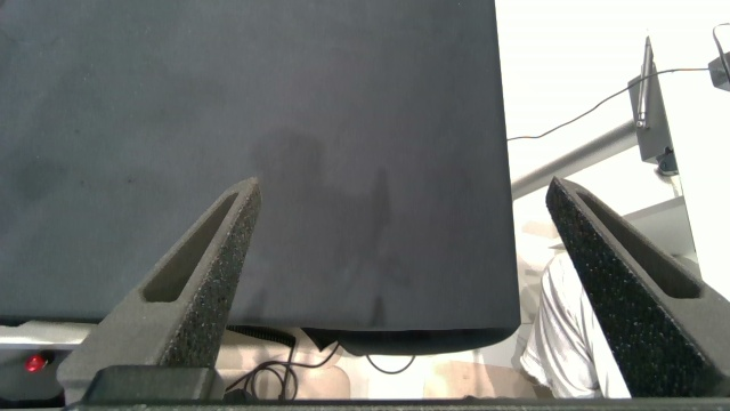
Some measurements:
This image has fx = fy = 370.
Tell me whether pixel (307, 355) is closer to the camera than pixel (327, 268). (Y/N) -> N
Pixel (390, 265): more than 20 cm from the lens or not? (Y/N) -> Y
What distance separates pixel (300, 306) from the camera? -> 31.4 cm
